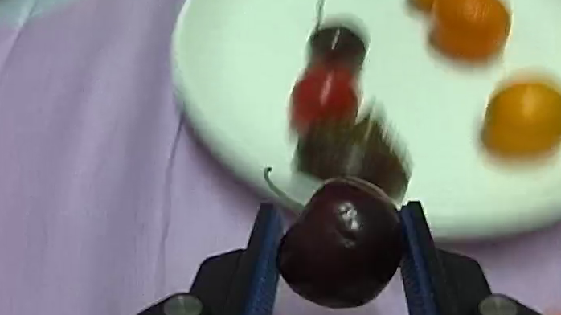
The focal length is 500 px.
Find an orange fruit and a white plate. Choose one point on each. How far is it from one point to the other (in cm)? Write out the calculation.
Orange fruit: at (527, 114), depth ≈ 19.8 cm
White plate: at (246, 23), depth ≈ 27.8 cm
Gap in the image plane ≈ 14.1 cm
Depth gap = 27.8 - 19.8 = 8.0 cm
Straight-line distance = √(gap in the image plane² + depth gap²) = √(14.1² + 8.0²) = 16.2 cm
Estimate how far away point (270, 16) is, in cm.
28.9
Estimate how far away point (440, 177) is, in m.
0.21
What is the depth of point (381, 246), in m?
0.11
